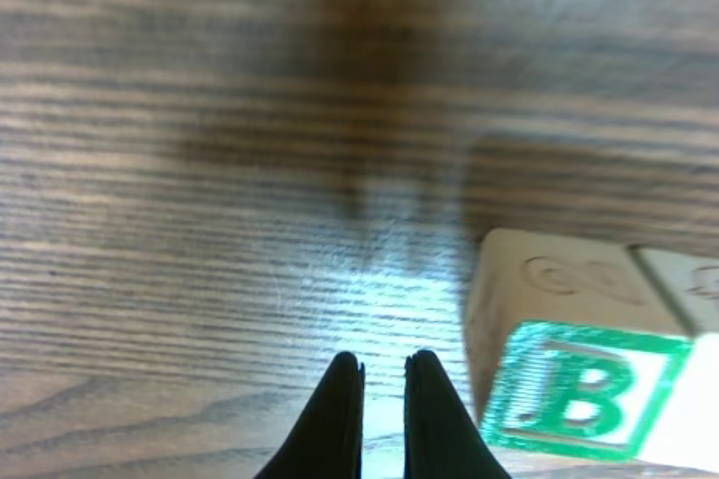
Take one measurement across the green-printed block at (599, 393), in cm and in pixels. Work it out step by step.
True size: about 2.9 cm
Edge pixels: (494, 379), (663, 402)
Size in pixels = sqrt((663 - 494)^2 + (402 - 379)^2) = 171 px
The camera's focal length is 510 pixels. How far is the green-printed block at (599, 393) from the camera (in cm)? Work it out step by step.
Depth = focal length * true size / size in pixels = 510 * 2.9 / 171 = 8.6 cm
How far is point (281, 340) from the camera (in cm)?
12.3
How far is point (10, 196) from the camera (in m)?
0.110
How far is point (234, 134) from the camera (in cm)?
10.1
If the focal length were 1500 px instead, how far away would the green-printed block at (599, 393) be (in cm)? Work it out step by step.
Depth = focal length * true size / size in pixels = 1500 * 2.9 / 171 = 25.4 cm
